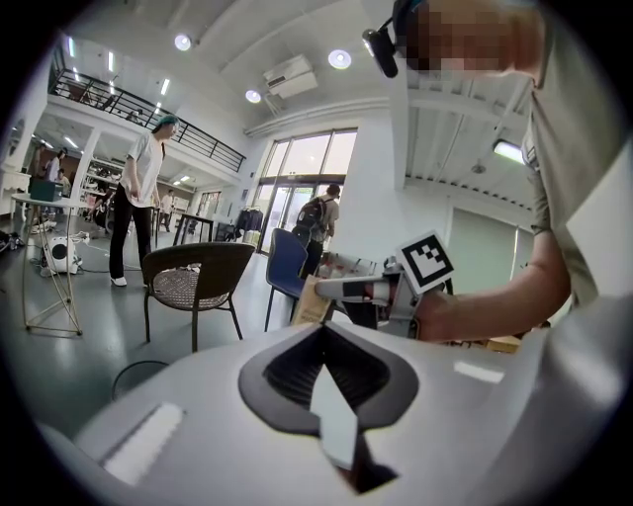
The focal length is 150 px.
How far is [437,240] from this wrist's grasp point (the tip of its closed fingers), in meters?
0.166

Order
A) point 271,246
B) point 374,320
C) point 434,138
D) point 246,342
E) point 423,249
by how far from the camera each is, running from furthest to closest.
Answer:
point 434,138, point 271,246, point 374,320, point 423,249, point 246,342

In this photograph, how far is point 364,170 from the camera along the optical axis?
302.4 centimetres

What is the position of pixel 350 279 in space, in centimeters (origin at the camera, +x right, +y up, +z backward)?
(4.3, -3.9, -20.5)

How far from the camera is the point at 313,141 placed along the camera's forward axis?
395.3 centimetres

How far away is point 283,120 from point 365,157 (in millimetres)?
3147

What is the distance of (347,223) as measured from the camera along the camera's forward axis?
3099 millimetres

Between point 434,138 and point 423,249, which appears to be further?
point 434,138

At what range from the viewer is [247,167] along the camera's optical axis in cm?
474.4

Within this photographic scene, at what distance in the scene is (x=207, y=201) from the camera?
4.996 m

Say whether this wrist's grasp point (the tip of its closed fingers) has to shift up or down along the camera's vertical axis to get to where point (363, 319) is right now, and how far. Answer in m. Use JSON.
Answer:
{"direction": "down", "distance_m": 0.061}

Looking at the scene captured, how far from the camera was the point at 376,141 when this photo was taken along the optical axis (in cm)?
293.0

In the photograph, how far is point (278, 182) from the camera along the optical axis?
14.212 ft

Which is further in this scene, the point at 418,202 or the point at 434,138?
the point at 418,202

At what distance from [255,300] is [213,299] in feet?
3.279

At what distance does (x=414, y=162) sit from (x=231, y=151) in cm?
578.5

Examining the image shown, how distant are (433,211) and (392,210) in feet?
2.704

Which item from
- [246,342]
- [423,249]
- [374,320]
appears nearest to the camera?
[246,342]

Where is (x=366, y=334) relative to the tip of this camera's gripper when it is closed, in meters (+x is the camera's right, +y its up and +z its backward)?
(0.020, 0.002, 0.028)

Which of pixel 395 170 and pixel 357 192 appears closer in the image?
pixel 395 170

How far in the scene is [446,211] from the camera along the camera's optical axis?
2.310 metres

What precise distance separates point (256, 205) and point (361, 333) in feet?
17.376

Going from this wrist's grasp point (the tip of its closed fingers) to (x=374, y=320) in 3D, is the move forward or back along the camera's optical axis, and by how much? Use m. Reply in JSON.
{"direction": "forward", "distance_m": 0.111}

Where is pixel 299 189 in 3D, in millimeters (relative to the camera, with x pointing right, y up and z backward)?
(-601, 1771, -4027)

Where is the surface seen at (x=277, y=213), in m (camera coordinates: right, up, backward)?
(-1.278, 1.118, -4.271)

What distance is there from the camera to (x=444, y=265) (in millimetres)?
151

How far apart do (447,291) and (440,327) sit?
62mm
